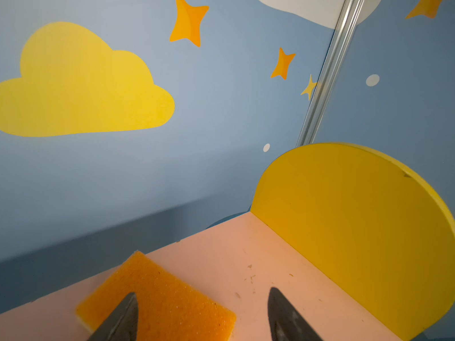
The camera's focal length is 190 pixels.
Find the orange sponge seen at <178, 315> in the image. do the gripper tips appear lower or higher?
Higher
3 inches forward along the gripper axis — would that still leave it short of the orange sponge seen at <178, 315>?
Nope
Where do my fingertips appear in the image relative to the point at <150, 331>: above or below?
Above
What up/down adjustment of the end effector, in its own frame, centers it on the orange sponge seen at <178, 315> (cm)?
7.9 centimetres down
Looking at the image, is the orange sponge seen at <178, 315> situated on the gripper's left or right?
Left
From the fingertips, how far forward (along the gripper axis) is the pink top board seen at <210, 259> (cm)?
10.8 centimetres
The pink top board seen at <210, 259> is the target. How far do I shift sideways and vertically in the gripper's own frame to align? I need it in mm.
13 millimetres to the right; 87 millimetres down
